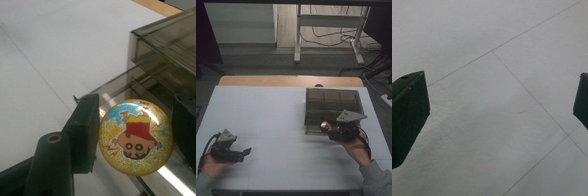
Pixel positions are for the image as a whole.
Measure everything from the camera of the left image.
Prompt: I'm wondering how far the point at x=91, y=136 is from the point at x=185, y=80. Measure in cm. Digits only.
Response: 9.3

Prompt: Is the round glittery yellow badge at x=136, y=136 more than 5 cm from where the picture was taken?
Response: Yes

Prompt: Let me know the depth of the point at x=185, y=80. Measure in cm. Digits only.
Response: 13.0

Prompt: The point at x=91, y=136 nearer to the lens than the point at x=109, y=173?
Response: Yes

